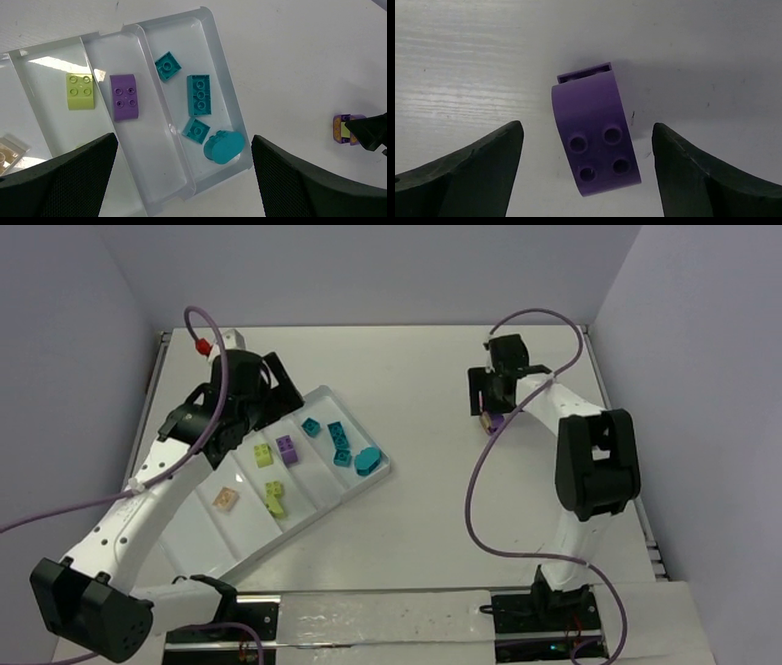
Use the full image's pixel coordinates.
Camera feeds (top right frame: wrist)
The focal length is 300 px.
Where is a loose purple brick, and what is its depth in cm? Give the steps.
Pixel: (592, 131)
Opposite edges: (562, 139), (626, 122)
Size in pixels = sqrt((626 - 562)**2 + (139 - 122)**2) = 66 px
Real size ~ 3.0 cm
Distance = focal length * real size / size in pixels = 300 * 3.0 / 66 = 13.6 cm
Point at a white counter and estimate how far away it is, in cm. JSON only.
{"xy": [461, 2], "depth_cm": 17.2}
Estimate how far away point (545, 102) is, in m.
0.19
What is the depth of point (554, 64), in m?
0.18
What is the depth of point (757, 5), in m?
0.18
